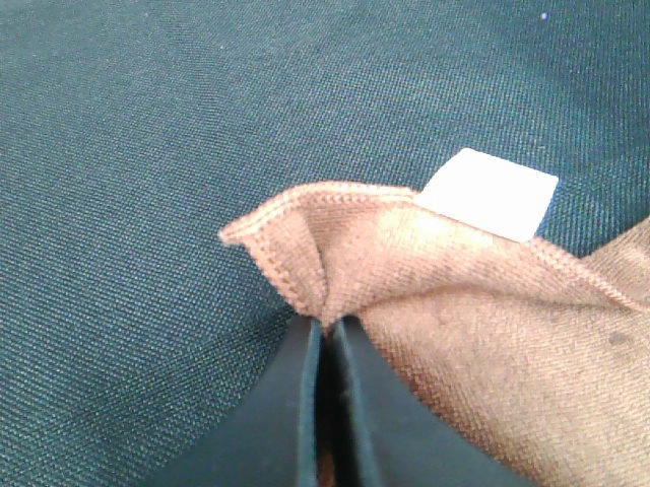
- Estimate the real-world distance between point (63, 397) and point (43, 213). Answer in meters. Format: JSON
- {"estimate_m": 0.080}
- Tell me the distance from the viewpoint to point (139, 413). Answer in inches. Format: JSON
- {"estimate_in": 6.2}
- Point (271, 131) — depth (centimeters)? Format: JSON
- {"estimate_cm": 21.4}
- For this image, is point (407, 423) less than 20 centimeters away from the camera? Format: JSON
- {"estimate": true}
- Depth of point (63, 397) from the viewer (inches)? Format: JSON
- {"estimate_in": 6.4}
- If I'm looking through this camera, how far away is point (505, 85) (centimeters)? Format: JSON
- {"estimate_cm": 21.2}
